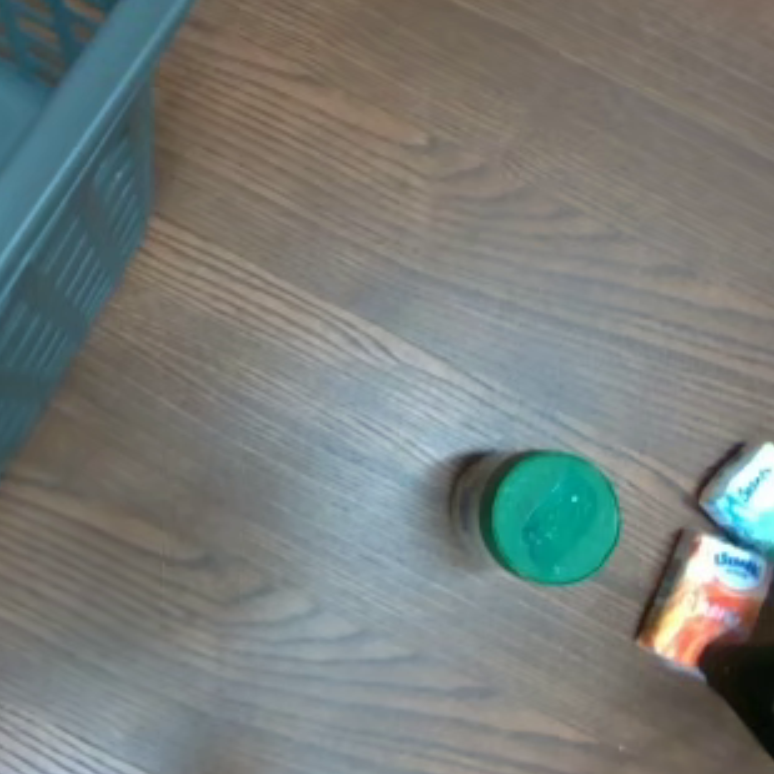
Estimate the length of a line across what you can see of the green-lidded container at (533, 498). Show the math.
Actual size ≈ 6.3 cm
Edge pixels: (535, 453), (535, 582)
Size in the image = 582 - 453 = 129 px
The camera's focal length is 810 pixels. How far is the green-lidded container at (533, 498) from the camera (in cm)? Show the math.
Distance = focal length * actual size / size in the image = 810 * 6.3 / 129 = 39.6 cm
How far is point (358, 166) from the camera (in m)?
0.49
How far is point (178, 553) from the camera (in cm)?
46.2
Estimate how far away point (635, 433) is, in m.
0.49
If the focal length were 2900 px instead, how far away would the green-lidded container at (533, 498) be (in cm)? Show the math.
Distance = focal length * actual size / size in the image = 2900 * 6.3 / 129 = 141.6 cm
